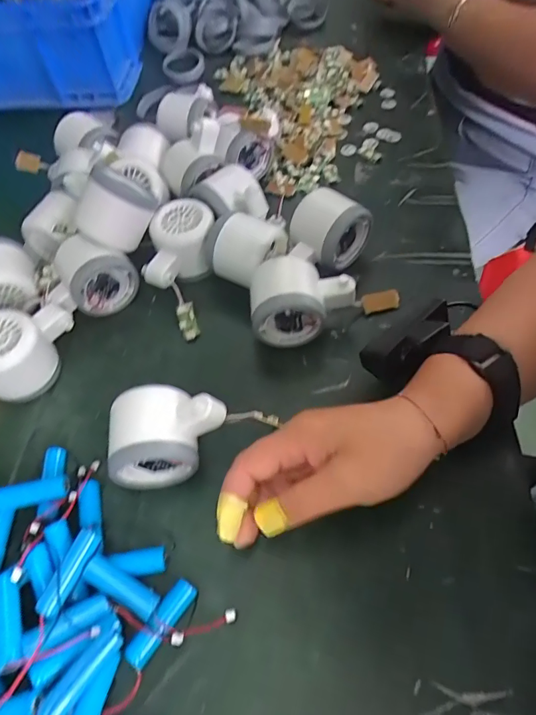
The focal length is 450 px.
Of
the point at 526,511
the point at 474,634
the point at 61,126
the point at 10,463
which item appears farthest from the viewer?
the point at 61,126

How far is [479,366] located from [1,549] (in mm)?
333

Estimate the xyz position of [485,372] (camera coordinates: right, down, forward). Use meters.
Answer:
(0.133, 0.009, 0.272)

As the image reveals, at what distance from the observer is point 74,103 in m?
0.579

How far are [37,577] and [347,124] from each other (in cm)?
55.6

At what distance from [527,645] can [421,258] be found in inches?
12.01

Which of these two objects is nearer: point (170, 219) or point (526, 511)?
point (526, 511)

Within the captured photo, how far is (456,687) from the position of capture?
0.250 meters

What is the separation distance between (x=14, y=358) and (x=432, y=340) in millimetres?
306

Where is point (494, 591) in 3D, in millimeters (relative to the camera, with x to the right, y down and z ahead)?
(139, 143, 273)

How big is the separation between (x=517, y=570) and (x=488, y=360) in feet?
0.435

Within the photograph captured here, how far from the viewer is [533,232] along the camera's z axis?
0.732m

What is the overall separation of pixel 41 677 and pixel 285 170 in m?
0.481

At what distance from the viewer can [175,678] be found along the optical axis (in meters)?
0.260

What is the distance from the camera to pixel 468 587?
276 mm

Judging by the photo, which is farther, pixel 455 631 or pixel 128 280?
pixel 128 280

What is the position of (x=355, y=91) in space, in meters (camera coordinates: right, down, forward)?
(0.109, -0.332, 0.558)

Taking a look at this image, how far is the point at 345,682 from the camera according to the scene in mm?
254

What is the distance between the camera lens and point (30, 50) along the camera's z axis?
532 millimetres

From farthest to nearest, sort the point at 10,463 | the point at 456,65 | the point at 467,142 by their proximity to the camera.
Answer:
the point at 467,142, the point at 456,65, the point at 10,463

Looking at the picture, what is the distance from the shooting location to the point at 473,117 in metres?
0.669

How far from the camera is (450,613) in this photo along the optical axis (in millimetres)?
270
